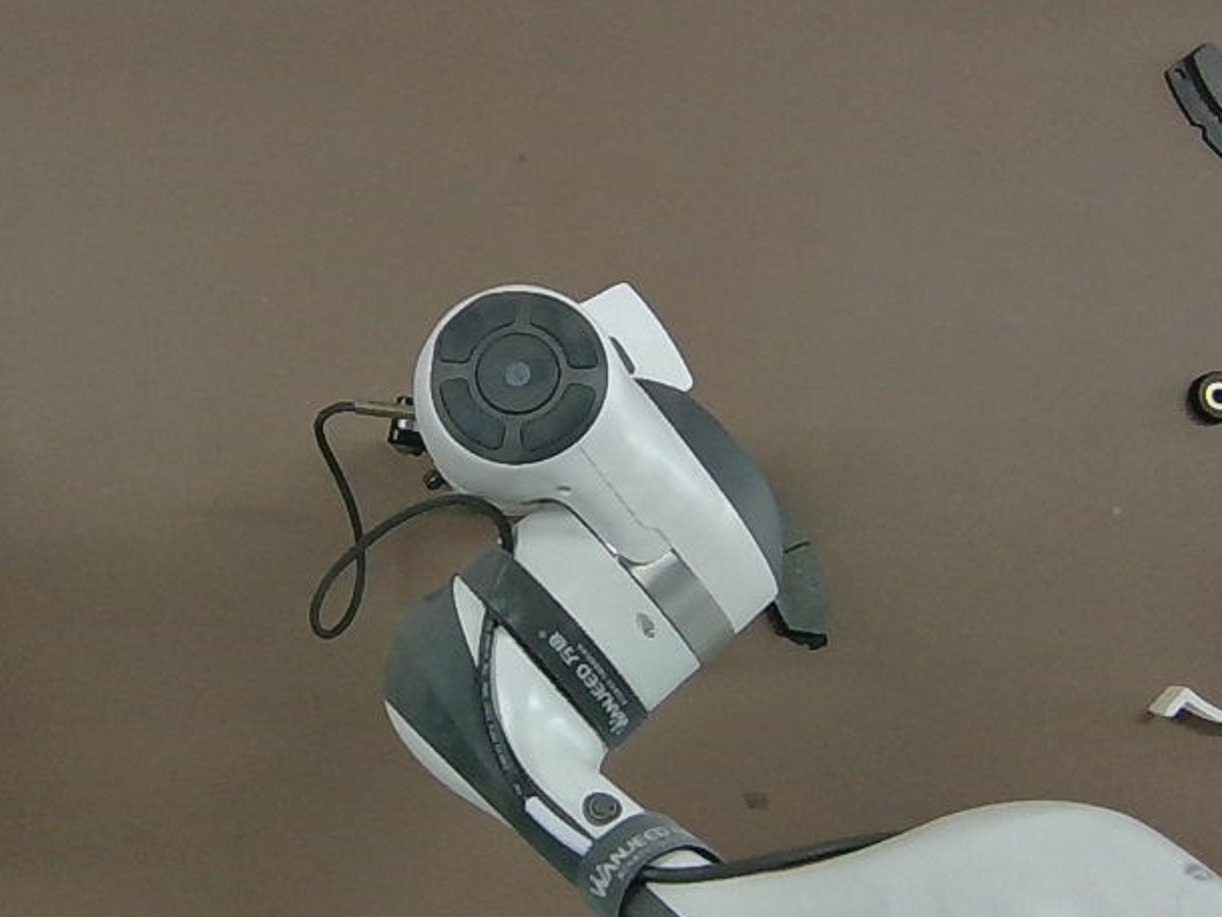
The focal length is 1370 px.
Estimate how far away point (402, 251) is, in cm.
89.5
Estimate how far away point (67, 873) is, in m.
0.844
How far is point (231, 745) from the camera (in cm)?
85.1
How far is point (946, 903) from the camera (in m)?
0.419
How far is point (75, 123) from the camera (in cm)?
89.9
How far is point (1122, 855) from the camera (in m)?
0.413
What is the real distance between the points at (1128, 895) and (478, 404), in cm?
27.2
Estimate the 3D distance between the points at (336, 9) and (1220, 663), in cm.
70.8
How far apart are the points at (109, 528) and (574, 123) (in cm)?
39.7
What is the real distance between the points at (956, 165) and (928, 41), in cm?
9.0
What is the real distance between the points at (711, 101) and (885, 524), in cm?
30.0
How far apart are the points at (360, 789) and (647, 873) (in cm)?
40.2
